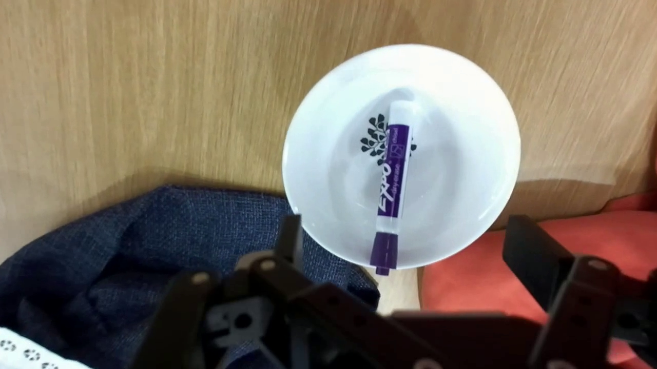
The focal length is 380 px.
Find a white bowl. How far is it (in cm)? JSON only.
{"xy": [464, 163], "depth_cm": 26.7}
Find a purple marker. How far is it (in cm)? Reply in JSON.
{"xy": [402, 108], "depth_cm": 24.8}
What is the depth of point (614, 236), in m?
0.28
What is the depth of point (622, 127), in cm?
28.8
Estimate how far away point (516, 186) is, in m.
0.31
